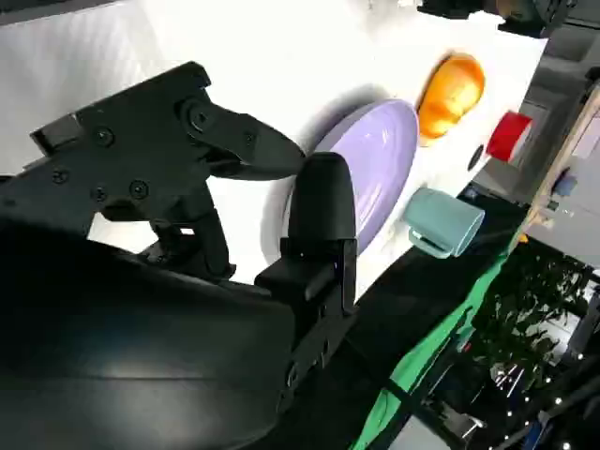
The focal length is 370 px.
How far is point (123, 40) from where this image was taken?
153mm

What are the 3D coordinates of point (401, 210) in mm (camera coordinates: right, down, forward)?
(151, -27, 550)

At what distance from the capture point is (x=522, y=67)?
0.64m

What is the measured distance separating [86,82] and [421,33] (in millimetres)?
294

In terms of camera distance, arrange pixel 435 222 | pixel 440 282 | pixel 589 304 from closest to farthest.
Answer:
pixel 435 222 < pixel 440 282 < pixel 589 304

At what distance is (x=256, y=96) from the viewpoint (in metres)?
0.22

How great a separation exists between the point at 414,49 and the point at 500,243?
895 millimetres

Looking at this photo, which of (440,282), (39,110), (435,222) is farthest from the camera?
(440,282)

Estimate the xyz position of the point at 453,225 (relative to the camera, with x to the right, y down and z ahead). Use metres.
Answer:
(0.217, -0.004, 0.520)

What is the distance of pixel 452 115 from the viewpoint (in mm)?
398

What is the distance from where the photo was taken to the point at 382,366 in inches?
33.47

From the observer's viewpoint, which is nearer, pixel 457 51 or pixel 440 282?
pixel 457 51

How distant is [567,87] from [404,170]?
1784mm

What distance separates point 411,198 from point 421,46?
25.1 centimetres

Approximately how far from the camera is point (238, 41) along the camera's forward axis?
195 millimetres

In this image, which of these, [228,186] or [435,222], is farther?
[435,222]

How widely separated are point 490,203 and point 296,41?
1.11m

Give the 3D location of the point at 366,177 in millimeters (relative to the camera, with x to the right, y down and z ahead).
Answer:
(69, -53, 388)

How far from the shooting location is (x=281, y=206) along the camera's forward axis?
0.31 m

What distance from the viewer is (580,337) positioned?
4.17 metres

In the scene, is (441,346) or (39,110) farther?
(441,346)

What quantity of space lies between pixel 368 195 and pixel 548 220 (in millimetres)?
2369

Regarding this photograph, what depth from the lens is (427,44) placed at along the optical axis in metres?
0.35
